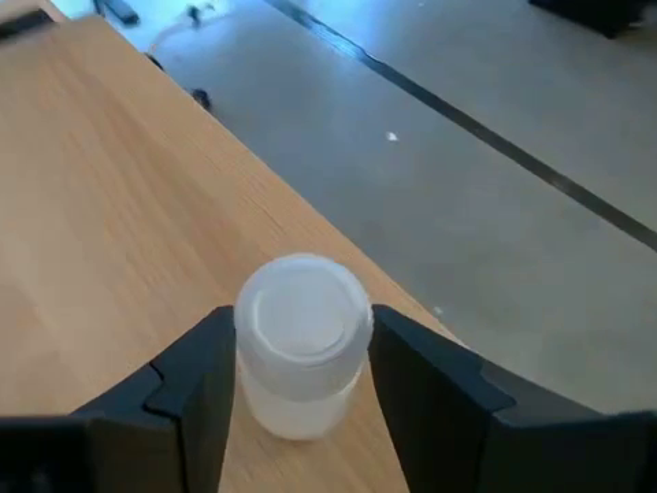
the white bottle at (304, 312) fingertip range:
1.3cm
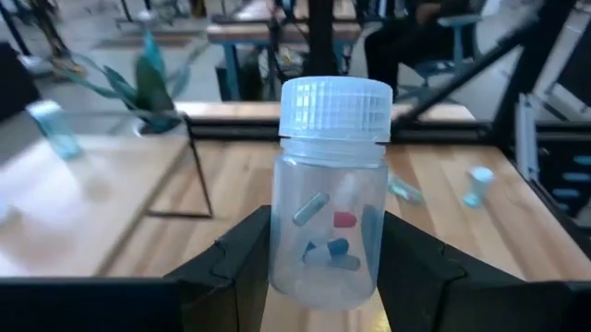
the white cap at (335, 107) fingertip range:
4.6cm
